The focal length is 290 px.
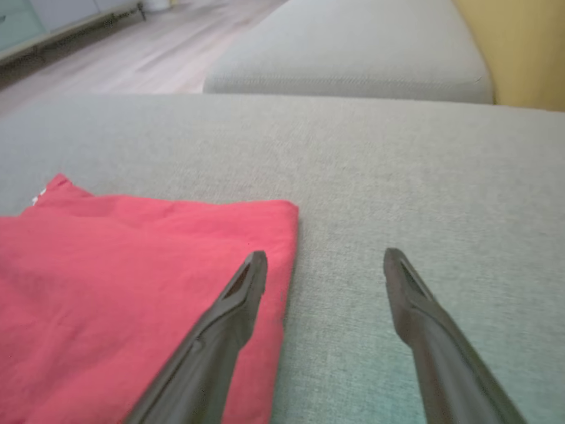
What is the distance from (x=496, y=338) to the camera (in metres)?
0.129

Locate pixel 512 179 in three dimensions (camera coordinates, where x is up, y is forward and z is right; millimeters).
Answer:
(26, 204, 177)

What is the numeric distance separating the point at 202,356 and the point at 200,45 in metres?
2.293

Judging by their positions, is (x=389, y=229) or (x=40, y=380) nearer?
(x=40, y=380)

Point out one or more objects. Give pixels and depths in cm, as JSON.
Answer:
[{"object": "red jersey", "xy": [90, 282], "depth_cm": 16.0}]

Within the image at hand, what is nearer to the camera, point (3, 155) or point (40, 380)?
point (40, 380)

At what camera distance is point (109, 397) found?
12.5cm

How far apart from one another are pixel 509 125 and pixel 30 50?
8.885 feet

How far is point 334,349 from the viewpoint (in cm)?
14.2

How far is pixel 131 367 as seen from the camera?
0.132 meters

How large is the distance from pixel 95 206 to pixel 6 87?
2.361m

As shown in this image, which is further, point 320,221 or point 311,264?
point 320,221

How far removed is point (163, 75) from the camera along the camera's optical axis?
166.9 cm

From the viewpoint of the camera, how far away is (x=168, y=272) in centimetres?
16.4

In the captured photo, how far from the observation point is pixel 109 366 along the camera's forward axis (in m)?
0.135

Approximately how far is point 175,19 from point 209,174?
3086 millimetres

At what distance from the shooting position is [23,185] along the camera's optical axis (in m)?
0.301

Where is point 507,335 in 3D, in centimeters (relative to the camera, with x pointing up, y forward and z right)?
(-6.3, 12.9, 11.5)
